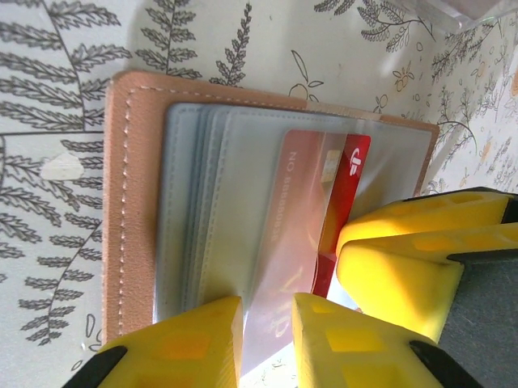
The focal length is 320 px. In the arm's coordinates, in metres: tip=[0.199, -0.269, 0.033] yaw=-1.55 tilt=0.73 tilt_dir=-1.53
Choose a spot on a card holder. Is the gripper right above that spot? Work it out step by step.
Card holder: at (133, 202)
Going straight down, the gripper lands at: (252, 297)
Gap right in the picture ≈ -0.027 m
Gap up in the picture ≈ 0.041 m
Picture right, in the arm's axes = (cos(yaw), sin(yaw)) = (cos(-1.55), sin(-1.55)) = (0.021, -1.000)
Picture up, in the arm's axes = (-sin(yaw), cos(yaw)) = (1.000, 0.021)
Move = gap right × picture right + gap up × picture up = -0.027 × (0.021, -1.000) + 0.041 × (1.000, 0.021) = (0.040, 0.028) m
New position = tip + move = (0.199, -0.269) + (0.040, 0.028) = (0.239, -0.241) m
Length of the move = √(0.040² + 0.028²) = 0.049 m
Lined up (within 0.02 m)? 0.049 ≥ 0.02, so no
